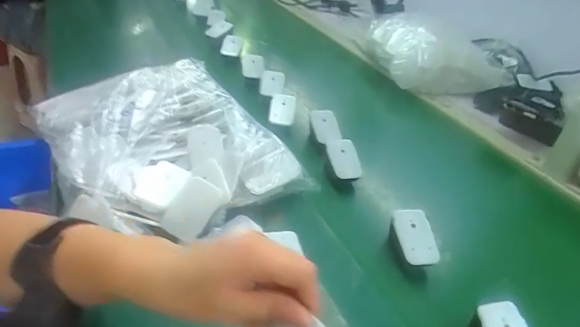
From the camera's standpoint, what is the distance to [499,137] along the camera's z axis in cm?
71.7

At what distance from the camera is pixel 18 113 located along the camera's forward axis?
1.360m

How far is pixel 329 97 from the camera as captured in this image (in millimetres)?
915

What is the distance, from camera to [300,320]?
9.67 inches

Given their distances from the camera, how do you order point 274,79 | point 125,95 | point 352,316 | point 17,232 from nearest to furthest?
1. point 17,232
2. point 352,316
3. point 125,95
4. point 274,79

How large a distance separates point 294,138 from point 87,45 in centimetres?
66.9

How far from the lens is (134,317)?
0.335 metres

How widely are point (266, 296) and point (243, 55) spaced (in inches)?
23.09

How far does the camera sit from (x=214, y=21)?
0.833m

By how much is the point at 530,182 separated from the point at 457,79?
9.08 inches

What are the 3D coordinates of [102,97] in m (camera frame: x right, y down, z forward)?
(-0.249, -0.087, 0.507)

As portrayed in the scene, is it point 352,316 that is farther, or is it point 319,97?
point 319,97

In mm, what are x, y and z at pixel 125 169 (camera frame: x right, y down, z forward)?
(-182, 7, 424)

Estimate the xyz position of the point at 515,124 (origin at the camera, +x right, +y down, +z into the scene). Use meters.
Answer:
(0.411, -0.070, 0.696)

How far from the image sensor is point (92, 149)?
0.443 m

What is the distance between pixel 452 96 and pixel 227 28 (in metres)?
0.472

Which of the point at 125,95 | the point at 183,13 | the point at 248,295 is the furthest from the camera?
the point at 183,13

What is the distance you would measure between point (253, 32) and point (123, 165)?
1.841 feet

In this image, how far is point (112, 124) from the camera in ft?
1.531

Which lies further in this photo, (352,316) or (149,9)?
(149,9)

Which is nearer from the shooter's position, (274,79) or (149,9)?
(274,79)

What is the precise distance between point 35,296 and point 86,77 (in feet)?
2.601

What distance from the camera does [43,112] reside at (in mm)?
522
